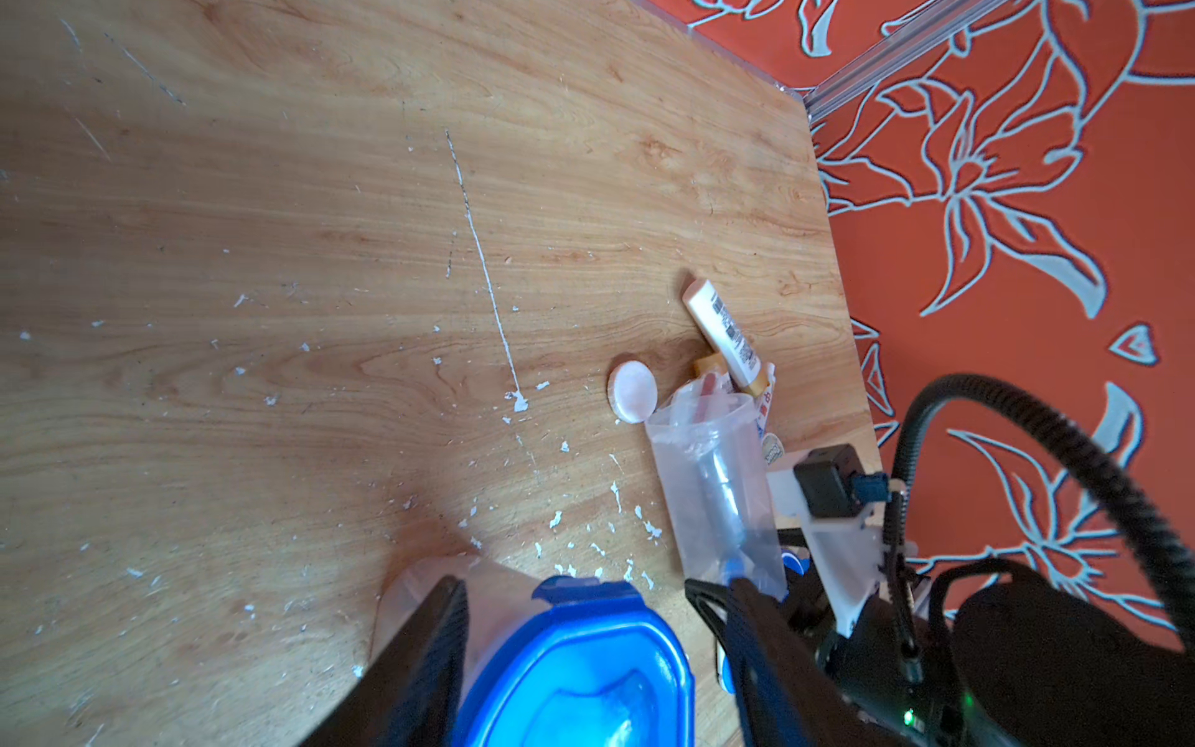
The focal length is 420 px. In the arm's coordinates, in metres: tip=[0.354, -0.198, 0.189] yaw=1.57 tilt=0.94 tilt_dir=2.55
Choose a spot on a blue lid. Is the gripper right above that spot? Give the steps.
Blue lid: pixel (587, 680)
Going straight down, the gripper lands at: (412, 533)
Offset right in the image ≈ 0.014 m
Offset up in the image ≈ -0.026 m
Image right, in the arm's axes = (cos(yaw), sin(yaw)) = (cos(1.57), sin(1.57)) = (0.001, 1.000)
Image up, in the arm's axes = (-sin(yaw), cos(yaw)) = (-1.000, 0.001)
Move = offset right · image right + offset up · image up = 0.014 · (0.001, 1.000) + (-0.026) · (-1.000, 0.001) = (0.026, 0.014) m
New position = tip + move = (0.354, -0.198) + (0.026, 0.014) = (0.380, -0.184) m
Length of the move = √(0.026² + 0.014²) = 0.030 m
Lined up (within 0.02 m)? 0.030 ≥ 0.02, so no
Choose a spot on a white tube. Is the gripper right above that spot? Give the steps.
White tube: pixel (703, 302)
Going straight down, the gripper lands at: (412, 533)
Offset right in the image ≈ 0.221 m
Offset up in the image ≈ 0.170 m
Image right, in the arm's axes = (cos(yaw), sin(yaw)) = (cos(1.57), sin(1.57)) = (0.001, 1.000)
Image up, in the arm's axes = (-sin(yaw), cos(yaw)) = (-1.000, 0.001)
Move = offset right · image right + offset up · image up = 0.221 · (0.001, 1.000) + 0.170 · (-1.000, 0.001) = (-0.170, 0.221) m
New position = tip + move = (0.354, -0.198) + (-0.170, 0.221) = (0.184, 0.023) m
Length of the move = √((-0.170)² + 0.221²) = 0.279 m
Lined up (within 0.02 m)? 0.279 ≥ 0.02, so no
